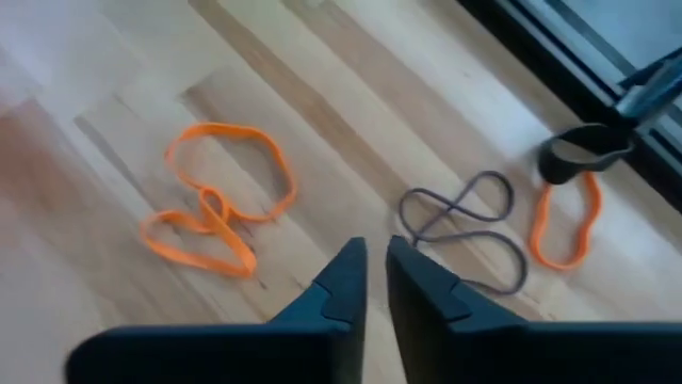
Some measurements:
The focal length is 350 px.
Operator: What's the distance to point column 450, row 16 from the camera position (inches)? Round it.
Robot: 9
Operator: In terms of distance from the camera, by what margin does point column 633, row 226 exceed point column 93, row 17 (inches)? Round it.
Robot: 1
Operator: Which object lies further away from the lens, point column 57, row 120 or point column 399, row 244?
Robot: point column 57, row 120
